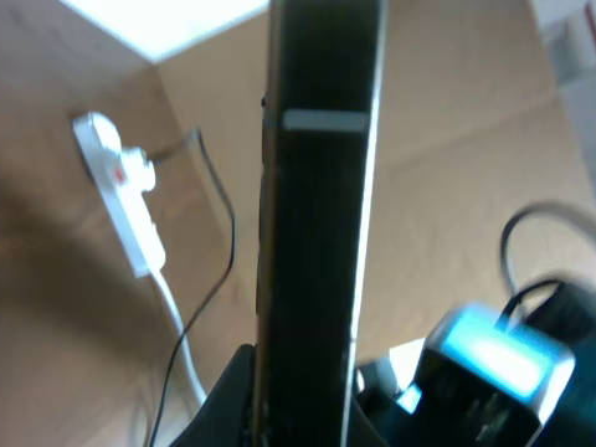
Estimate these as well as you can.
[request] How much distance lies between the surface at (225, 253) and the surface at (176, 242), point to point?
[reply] 255 millimetres
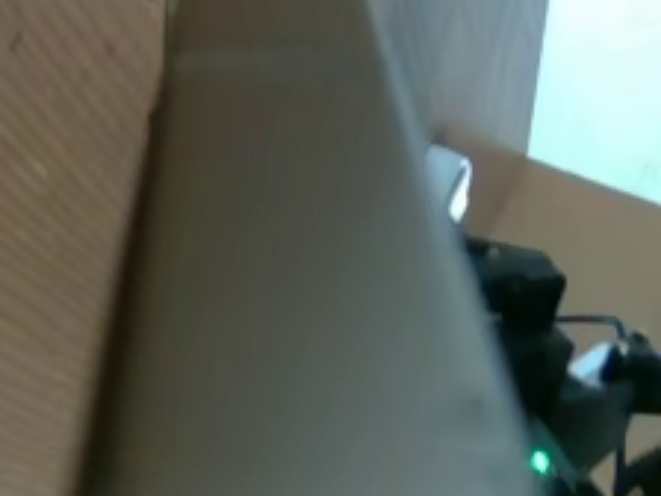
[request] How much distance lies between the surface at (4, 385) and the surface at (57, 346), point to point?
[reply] 25 millimetres
